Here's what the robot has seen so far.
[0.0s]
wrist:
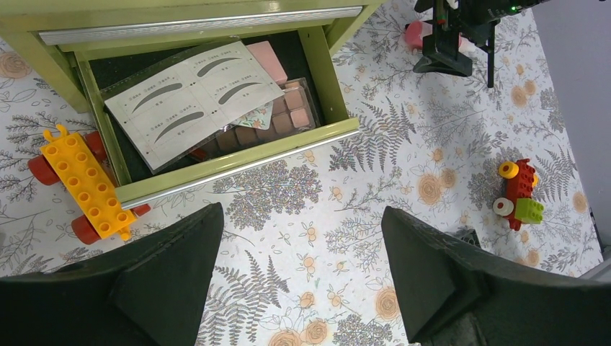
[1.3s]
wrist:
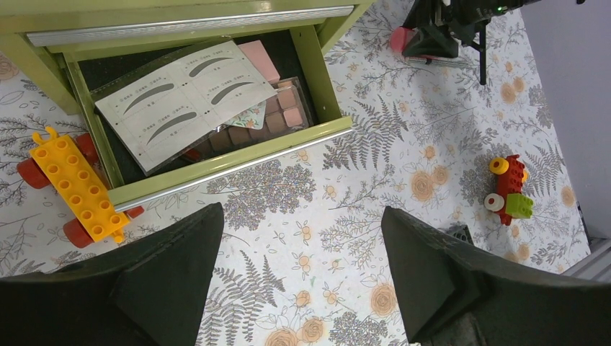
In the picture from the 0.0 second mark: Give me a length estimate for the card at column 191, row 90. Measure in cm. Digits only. 15.0
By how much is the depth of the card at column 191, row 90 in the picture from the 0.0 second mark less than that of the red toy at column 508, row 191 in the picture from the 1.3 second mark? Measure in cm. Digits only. 19.4
